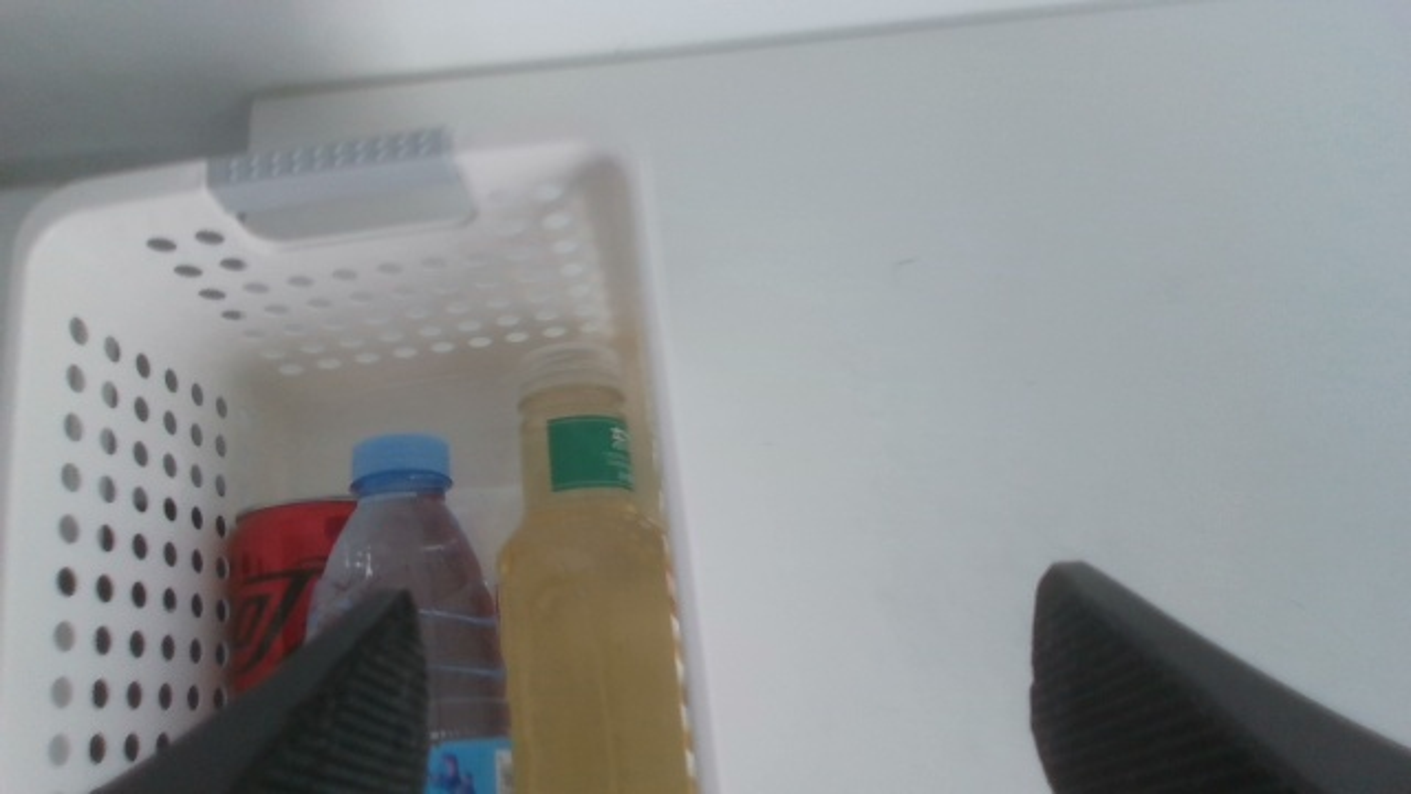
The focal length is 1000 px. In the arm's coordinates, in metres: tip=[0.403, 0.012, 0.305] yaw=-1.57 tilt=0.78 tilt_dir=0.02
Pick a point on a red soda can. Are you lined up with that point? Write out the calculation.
Red soda can: pixel (278, 596)
Spot straight below the gripper: (757, 759)
Error right in the picture ~ -0.158 m
Error up in the picture ~ 0.056 m
Picture right, in the arm's axes = (cos(yaw), sin(yaw)) = (cos(-1.57), sin(-1.57)) = (0.001, -1.000)
Picture up, in the arm's axes = (-sin(yaw), cos(yaw)) = (1.000, 0.001)
Move = error right * picture right + error up * picture up = -0.158 * (0.001, -1.000) + 0.056 * (1.000, 0.001) = (0.056, 0.158) m
Target = tip + move = (0.403, 0.012) + (0.056, 0.158) = (0.459, 0.170) m
Distance to move = sqrt(0.056**2 + 0.158**2) = 0.168 m
Lined up (within 0.02 m)? 0.168 >= 0.02, so no
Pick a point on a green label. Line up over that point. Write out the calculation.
Green label: pixel (591, 453)
Spot straight below the gripper: (757, 759)
Error right in the picture ~ -0.051 m
Error up in the picture ~ 0.097 m
Picture right, in the arm's axes = (cos(yaw), sin(yaw)) = (cos(-1.57), sin(-1.57)) = (0.001, -1.000)
Picture up, in the arm's axes = (-sin(yaw), cos(yaw)) = (1.000, 0.001)
Move = error right * picture right + error up * picture up = -0.051 * (0.001, -1.000) + 0.097 * (1.000, 0.001) = (0.097, 0.051) m
Target = tip + move = (0.403, 0.012) + (0.097, 0.051) = (0.500, 0.063) m
Distance to move = sqrt(0.097**2 + 0.051**2) = 0.110 m
Already lined up (within 0.02 m)? 0.110 >= 0.02, so no
